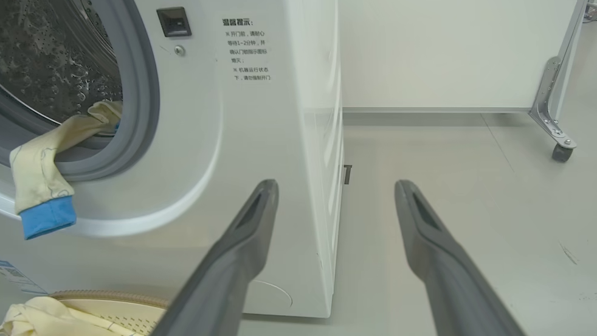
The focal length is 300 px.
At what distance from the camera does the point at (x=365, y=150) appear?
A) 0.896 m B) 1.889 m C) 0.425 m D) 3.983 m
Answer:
A
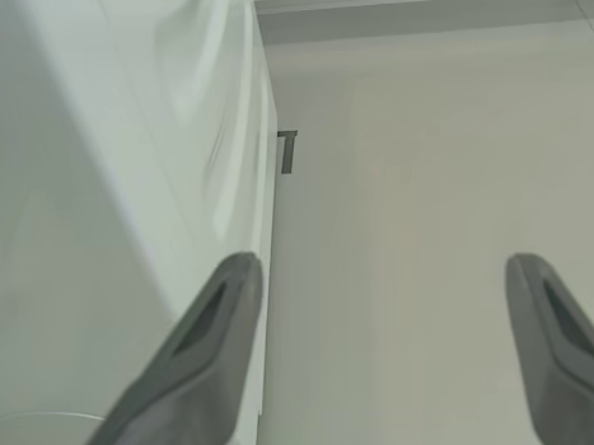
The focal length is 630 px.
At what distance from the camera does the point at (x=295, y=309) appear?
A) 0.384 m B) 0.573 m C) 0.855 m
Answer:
B
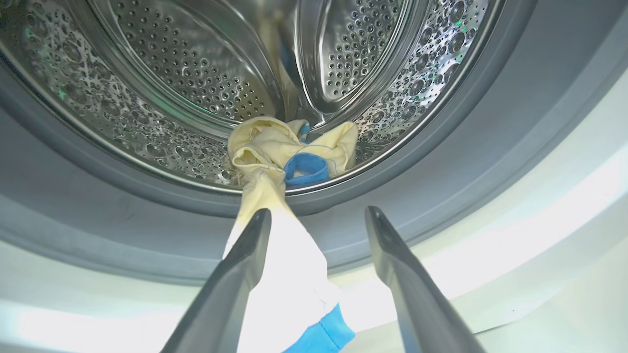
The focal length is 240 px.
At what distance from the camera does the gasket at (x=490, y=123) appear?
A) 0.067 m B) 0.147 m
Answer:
B
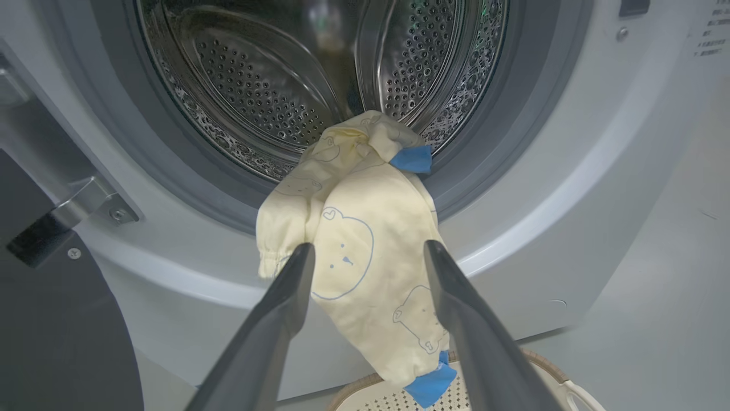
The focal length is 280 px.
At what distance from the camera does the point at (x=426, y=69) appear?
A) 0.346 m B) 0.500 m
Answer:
B
